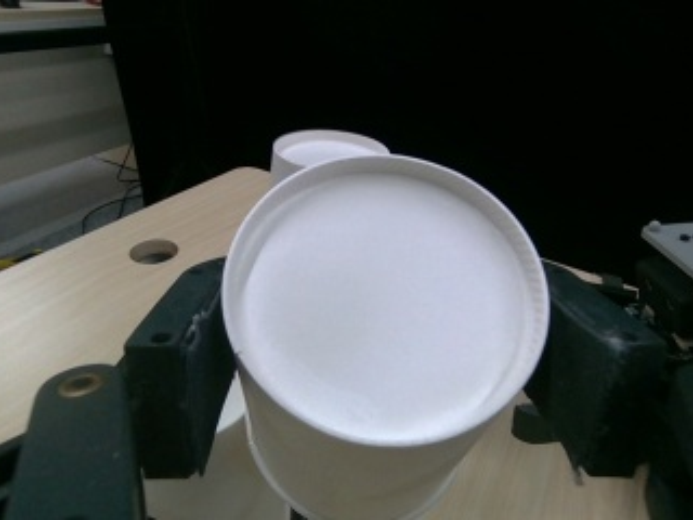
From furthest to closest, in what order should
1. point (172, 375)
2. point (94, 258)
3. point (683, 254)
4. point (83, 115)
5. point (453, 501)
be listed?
point (83, 115)
point (94, 258)
point (453, 501)
point (683, 254)
point (172, 375)

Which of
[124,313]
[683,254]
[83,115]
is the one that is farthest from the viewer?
[83,115]

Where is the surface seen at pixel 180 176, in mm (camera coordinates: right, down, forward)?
(-530, -267, 1482)

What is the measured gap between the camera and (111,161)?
200.7 cm

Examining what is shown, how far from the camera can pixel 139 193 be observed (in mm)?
2038

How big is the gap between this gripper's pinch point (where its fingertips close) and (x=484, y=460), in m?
0.254

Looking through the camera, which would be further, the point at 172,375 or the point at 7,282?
the point at 7,282

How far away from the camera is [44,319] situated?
1.261 feet

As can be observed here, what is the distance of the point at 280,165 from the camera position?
20.5cm

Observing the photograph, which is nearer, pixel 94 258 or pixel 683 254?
pixel 683 254

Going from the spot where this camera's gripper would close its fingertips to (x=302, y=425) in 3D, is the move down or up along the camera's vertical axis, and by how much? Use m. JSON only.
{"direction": "down", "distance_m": 0.017}

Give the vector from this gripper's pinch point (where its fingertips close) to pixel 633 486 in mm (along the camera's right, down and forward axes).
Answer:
(181, 139, 196)

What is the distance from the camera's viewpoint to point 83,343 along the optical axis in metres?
0.366

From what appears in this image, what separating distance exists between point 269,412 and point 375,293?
1.06 inches

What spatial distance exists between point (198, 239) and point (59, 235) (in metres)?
1.541

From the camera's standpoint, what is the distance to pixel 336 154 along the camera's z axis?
0.213 meters

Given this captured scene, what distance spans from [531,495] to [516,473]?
0.016 m

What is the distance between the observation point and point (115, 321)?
1.281ft

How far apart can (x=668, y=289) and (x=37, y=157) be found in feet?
5.685

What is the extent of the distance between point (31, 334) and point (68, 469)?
389mm

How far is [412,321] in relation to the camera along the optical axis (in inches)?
3.21

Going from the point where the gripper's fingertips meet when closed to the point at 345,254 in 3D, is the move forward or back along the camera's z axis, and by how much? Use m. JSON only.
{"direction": "back", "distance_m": 0.028}

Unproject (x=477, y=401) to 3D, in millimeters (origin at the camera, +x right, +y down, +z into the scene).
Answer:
(21, 22, 75)

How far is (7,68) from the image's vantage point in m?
1.328

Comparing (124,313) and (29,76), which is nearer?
(124,313)

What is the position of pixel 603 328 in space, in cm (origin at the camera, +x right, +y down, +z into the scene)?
(4.0, 1.1, 7.4)
